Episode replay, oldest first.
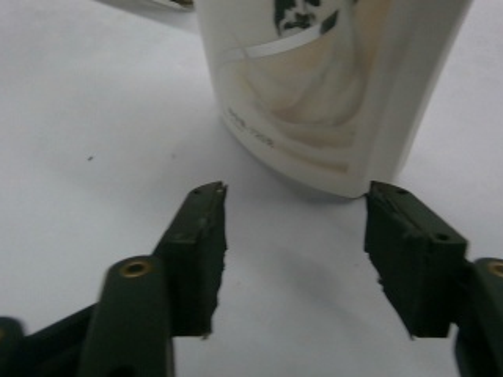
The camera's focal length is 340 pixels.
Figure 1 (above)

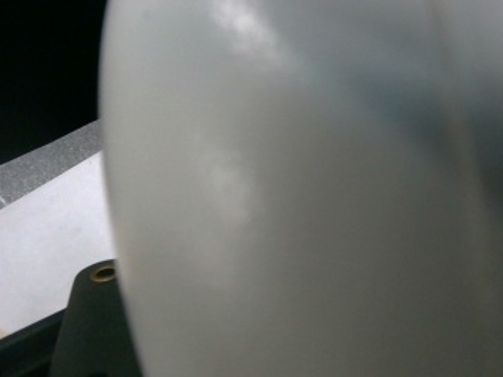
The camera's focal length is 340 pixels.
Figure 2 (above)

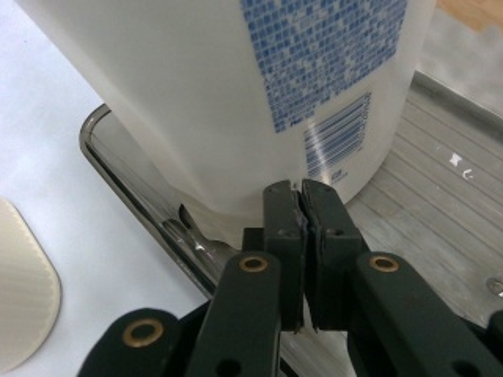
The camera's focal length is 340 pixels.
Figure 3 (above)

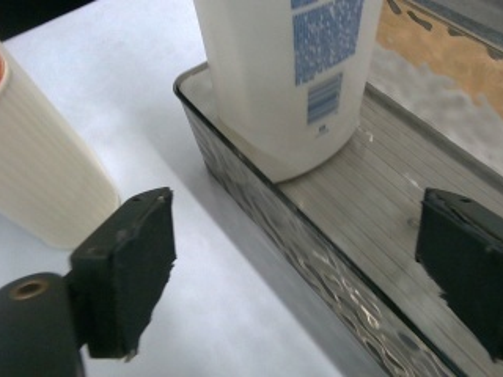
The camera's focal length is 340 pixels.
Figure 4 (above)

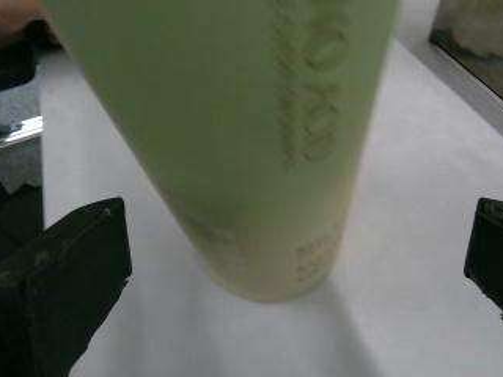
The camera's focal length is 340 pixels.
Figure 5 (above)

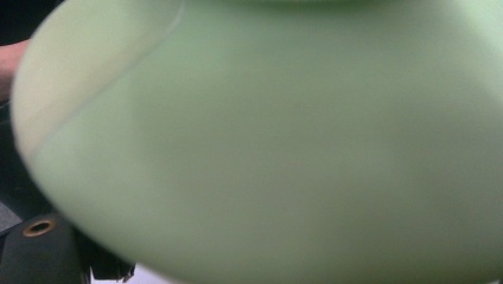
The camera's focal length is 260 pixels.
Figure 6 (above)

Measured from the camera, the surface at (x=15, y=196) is 398 mm away.
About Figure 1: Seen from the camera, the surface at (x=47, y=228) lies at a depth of 164 mm.
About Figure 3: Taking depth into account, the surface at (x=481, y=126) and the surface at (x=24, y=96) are 273 mm apart.
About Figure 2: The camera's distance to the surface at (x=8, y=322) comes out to 302 mm.
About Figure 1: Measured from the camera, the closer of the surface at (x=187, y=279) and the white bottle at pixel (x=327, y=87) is the surface at (x=187, y=279).
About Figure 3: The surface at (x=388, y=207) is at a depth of 157 mm.
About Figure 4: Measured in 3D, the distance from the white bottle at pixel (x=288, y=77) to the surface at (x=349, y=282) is 96 mm.
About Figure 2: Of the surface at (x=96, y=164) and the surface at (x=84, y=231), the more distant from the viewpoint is the surface at (x=96, y=164).
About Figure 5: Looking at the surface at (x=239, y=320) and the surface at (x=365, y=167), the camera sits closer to the surface at (x=239, y=320).
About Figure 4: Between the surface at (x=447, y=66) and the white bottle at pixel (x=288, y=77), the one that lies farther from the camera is the surface at (x=447, y=66).
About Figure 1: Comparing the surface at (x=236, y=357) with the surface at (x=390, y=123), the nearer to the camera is the surface at (x=390, y=123).
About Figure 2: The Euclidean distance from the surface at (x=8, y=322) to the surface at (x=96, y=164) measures 193 mm.
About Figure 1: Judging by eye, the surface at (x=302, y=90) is 112 mm from the camera.
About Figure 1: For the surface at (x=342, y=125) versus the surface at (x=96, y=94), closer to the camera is the surface at (x=342, y=125).
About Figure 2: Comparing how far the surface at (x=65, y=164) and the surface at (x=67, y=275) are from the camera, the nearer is the surface at (x=67, y=275).
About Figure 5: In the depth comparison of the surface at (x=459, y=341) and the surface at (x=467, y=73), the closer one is the surface at (x=459, y=341).
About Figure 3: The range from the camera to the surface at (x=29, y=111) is 224 mm.
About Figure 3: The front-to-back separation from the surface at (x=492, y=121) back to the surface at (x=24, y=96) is 65 mm.
